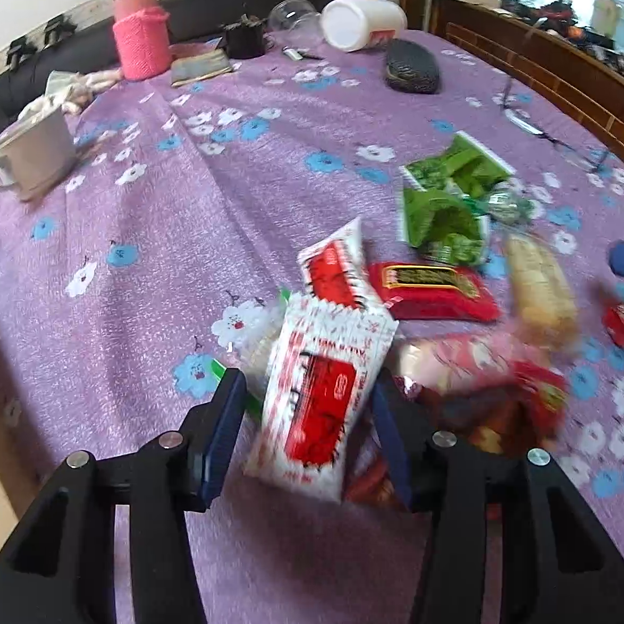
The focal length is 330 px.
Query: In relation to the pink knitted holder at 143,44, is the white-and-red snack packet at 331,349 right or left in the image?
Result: Right
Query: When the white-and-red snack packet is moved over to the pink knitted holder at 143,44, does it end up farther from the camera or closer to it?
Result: Farther
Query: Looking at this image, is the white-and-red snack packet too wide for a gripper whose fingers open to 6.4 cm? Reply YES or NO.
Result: NO
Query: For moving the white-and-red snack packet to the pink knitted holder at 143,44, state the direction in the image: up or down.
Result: Up
